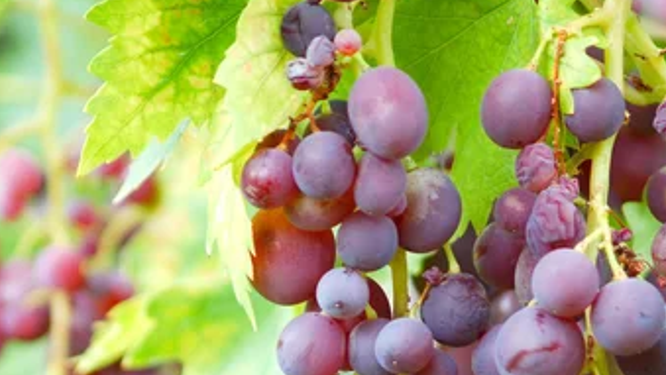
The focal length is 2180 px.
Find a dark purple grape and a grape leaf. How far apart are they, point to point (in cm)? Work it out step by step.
Dark purple grape: at (429, 211), depth ≈ 45.9 cm
Grape leaf: at (166, 26), depth ≈ 48.6 cm
Offset in the image plane ≈ 7.2 cm
Depth offset = 48.6 − 45.9 = 2.7 cm
Distance = √(offset in the image plane² + depth offset²) = √(7.2² + 2.7²) = 7.7 cm
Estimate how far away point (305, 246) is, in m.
0.469
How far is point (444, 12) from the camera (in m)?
0.496
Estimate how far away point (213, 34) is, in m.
0.490
